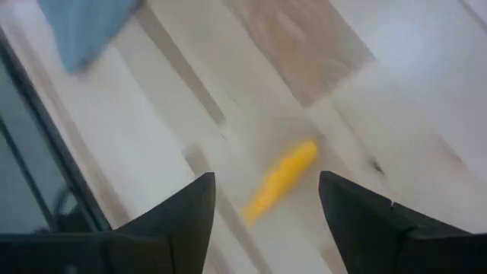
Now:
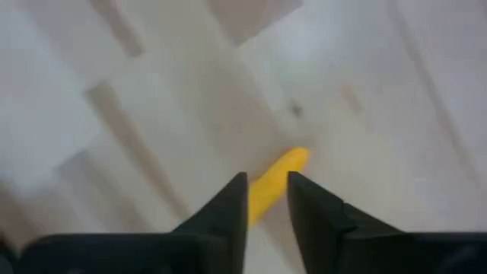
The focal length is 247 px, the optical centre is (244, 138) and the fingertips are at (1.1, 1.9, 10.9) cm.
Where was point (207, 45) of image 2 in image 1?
[279, 108]
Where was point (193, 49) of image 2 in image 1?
[267, 113]
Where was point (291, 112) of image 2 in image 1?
[371, 167]
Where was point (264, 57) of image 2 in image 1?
[334, 115]
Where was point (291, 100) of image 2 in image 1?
[368, 154]
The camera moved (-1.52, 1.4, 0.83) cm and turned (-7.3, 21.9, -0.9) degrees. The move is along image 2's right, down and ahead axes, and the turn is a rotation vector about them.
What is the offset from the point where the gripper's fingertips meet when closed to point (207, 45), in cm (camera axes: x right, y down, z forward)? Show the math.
Same point in image 1: (279, 108)
Lens distortion: small
Without the rotation = (279, 108) rotated by (7.3, -21.9, 0.9) degrees = (183, 74)
Disparity in y = 74 - 45 = 29 px
Pixels from centre = 74 - 138 = -64 px
Depth = (focal length · move down - pixels from centre · move ahead) / disparity = (247 · 1.4 - (-64) · 0.83) / 29 = (345.8 - (-53.12)) / 29 = 398.92 / 29 = 13.8 cm
Right of the camera = (x - centre x) · depth / focal length = (207 - 244) · 13.8 / 247 = -2.1 cm
Down from the camera = (y - centre y) · depth / focal length = (45 - 138) · 13.8 / 247 = -5.2 cm
Offset = (right, down, depth) - fingertips = (-2.1, -5.2, 13.8) - (1.1, 1.9, 10.9) = (-3.2, -7.1, 2.9) cm
Would the fingertips close on that exact spot? no
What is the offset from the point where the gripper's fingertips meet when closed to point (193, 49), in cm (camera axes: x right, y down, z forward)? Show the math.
Same point in image 1: (267, 113)
Lens distortion: small
Without the rotation = (267, 113) rotated by (7.3, -21.9, 0.9) degrees = (170, 78)
Disparity in y = 78 - 49 = 29 px
Pixels from centre = 78 - 138 = -60 px
Depth = (focal length · move down - pixels from centre · move ahead) / disparity = (247 · 1.4 - (-60) · 0.83) / 29 = (345.8 - (-49.8)) / 29 = 395.6 / 29 = 13.6 cm
Right of the camera = (x - centre x) · depth / focal length = (193 - 244) · 13.6 / 247 = -2.8 cm
Down from the camera = (y - centre y) · depth / focal length = (49 - 138) · 13.6 / 247 = -4.9 cm
Offset = (right, down, depth) - fingertips = (-2.8, -4.9, 13.6) - (1.1, 1.9, 10.9) = (-3.9, -6.8, 2.7) cm
Would the fingertips close on that exact spot? no
